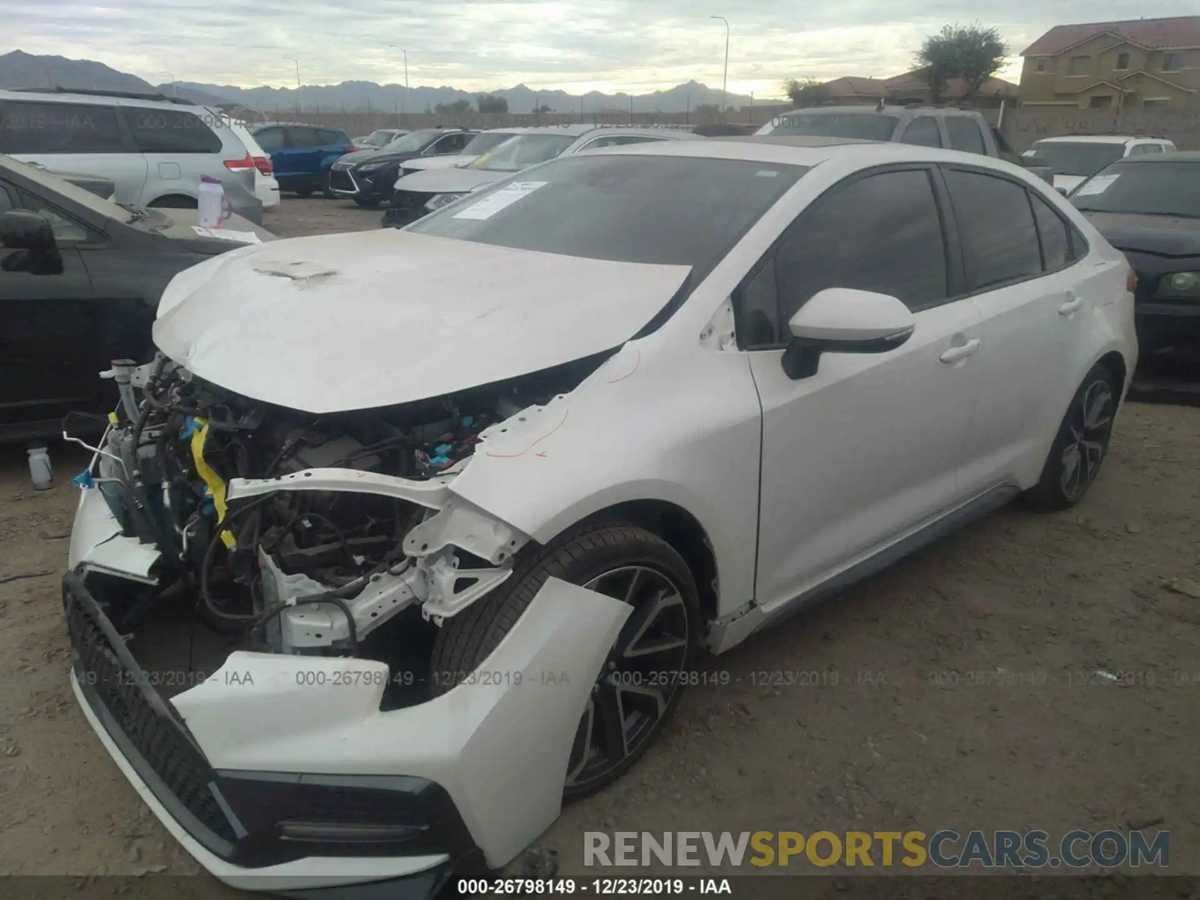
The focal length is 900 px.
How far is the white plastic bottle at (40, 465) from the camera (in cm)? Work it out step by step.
Endpoints: (37, 446), (45, 490)
Real size ≈ 20.2 cm
Apparent size = √((45 - 37)² + (490 - 446)²) = 45 px
Distance = focal length · real size / apparent size = 900 · 20.2 / 45 = 404.0 cm
